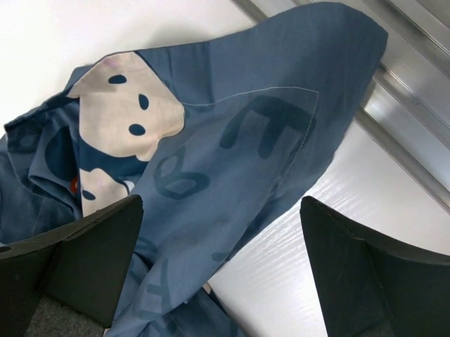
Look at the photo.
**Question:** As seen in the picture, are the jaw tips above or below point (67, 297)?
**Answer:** Above.

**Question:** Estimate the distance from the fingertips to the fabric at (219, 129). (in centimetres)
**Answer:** Approximately 8 cm.

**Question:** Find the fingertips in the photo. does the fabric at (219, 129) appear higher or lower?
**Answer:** Higher.

